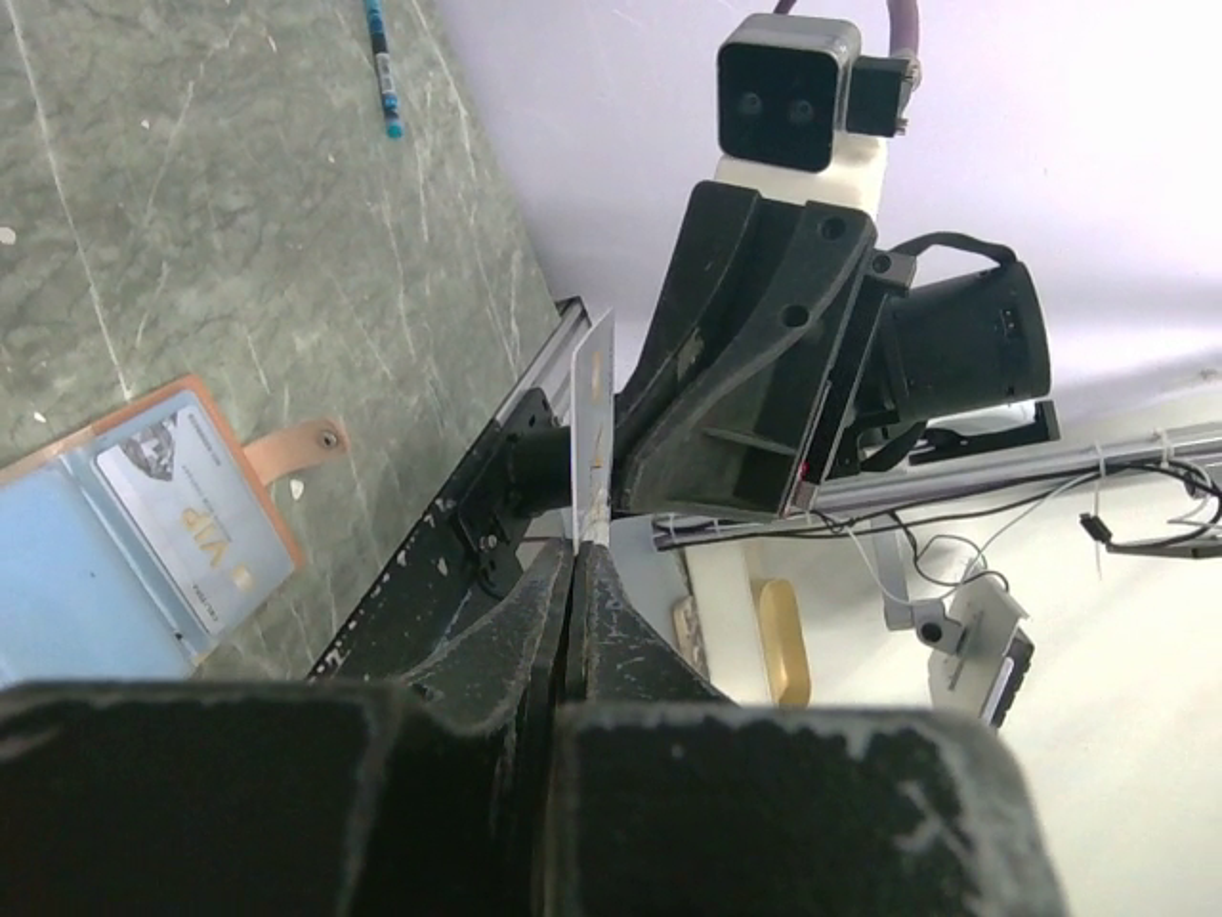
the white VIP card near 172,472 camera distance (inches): 12.0
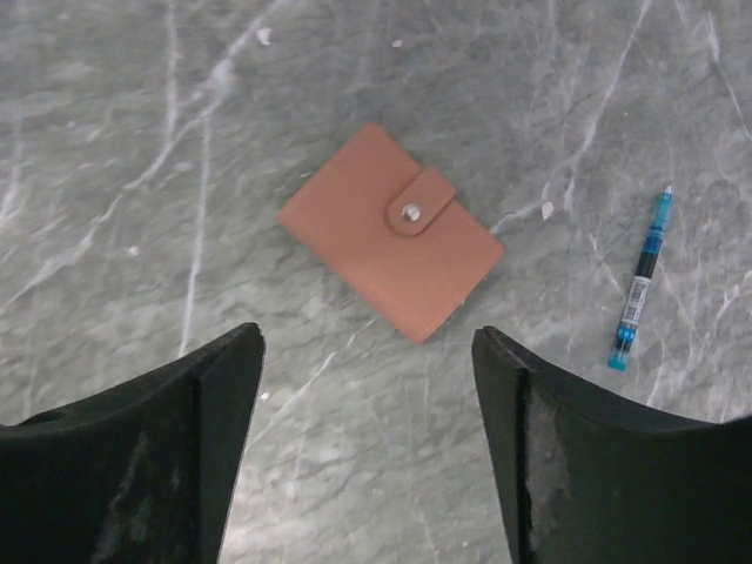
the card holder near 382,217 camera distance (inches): 9.8
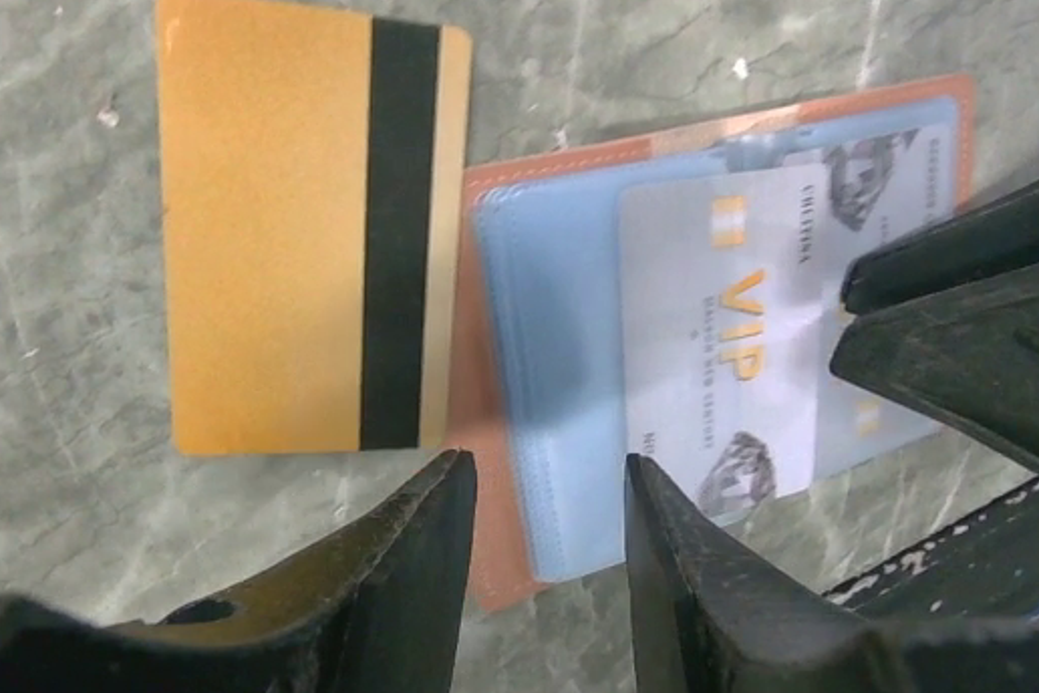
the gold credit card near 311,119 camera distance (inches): 5.7
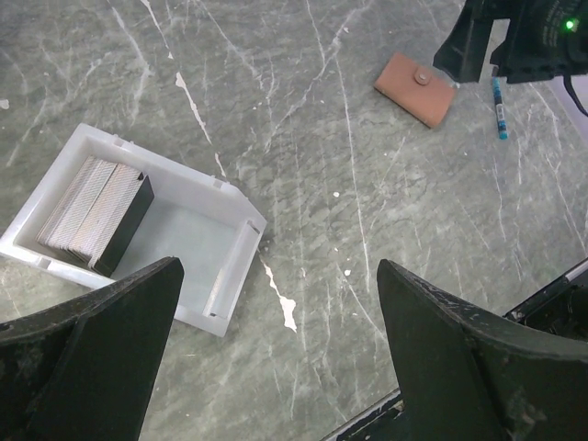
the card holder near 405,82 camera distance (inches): 19.5
